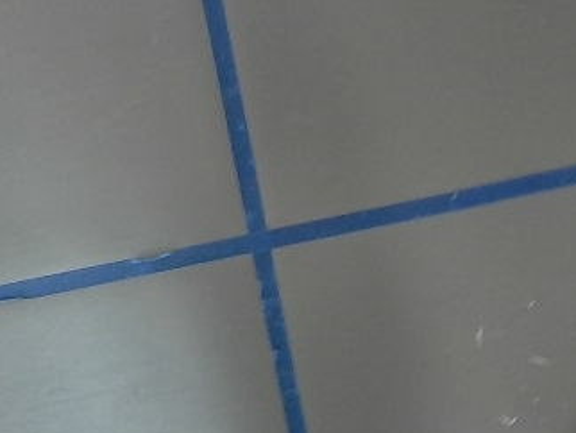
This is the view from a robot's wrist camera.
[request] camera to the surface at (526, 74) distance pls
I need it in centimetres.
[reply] 42.4 centimetres
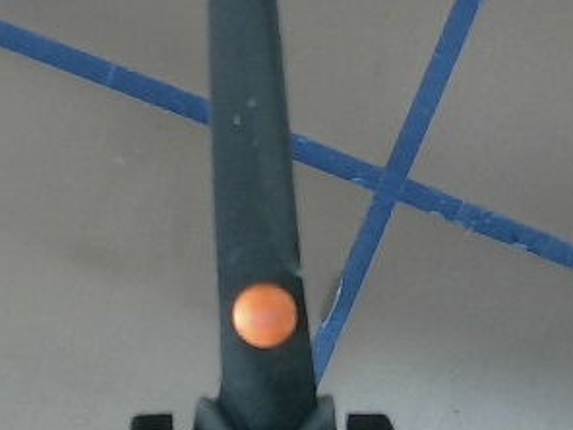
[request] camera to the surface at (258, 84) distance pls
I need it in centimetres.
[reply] 14.2 centimetres
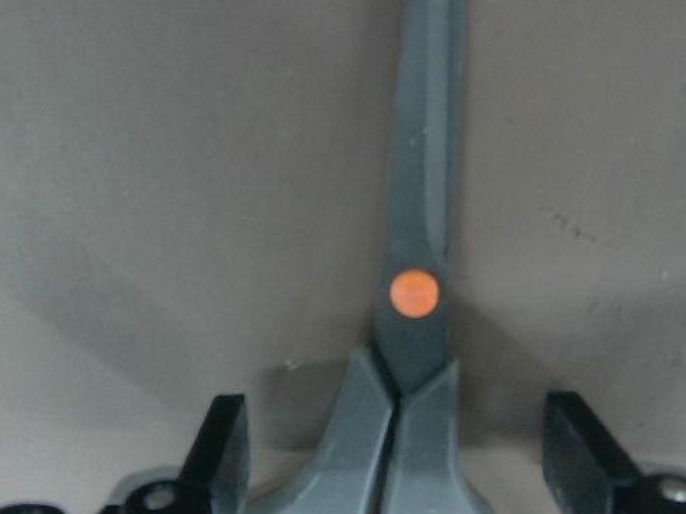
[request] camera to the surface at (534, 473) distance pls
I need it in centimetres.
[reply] 15.2 centimetres
